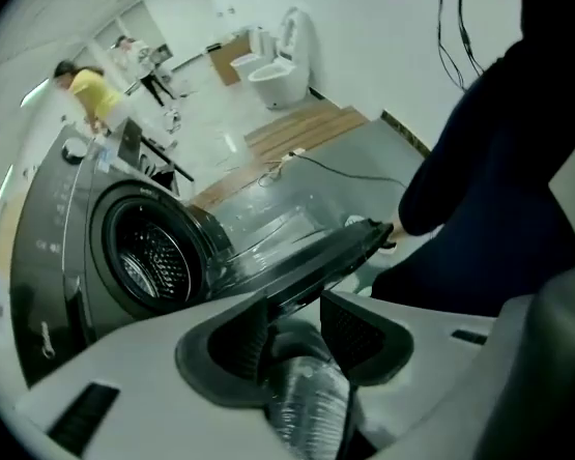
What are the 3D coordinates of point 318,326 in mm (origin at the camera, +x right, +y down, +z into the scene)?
(151, 487, 714)

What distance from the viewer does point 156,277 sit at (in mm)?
550

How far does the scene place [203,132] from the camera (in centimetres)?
156.4

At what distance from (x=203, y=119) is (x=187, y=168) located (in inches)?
31.94

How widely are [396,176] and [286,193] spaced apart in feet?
2.279

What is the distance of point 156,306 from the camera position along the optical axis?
0.273 meters

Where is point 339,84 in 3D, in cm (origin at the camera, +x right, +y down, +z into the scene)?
(47.2, -133.1, 104.6)

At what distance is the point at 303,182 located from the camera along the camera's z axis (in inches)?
35.19

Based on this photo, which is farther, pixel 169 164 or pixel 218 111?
pixel 218 111

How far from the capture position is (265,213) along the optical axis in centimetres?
88.3

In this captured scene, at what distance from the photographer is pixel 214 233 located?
2.515 feet

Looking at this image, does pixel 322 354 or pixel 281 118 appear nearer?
pixel 322 354

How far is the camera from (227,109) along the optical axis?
161.2 cm

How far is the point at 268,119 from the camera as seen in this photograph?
144.1 centimetres

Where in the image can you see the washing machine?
(61, 265)

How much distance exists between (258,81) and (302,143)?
2.944 ft

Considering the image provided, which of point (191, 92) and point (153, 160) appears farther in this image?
point (191, 92)

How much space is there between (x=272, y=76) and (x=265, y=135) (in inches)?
25.77
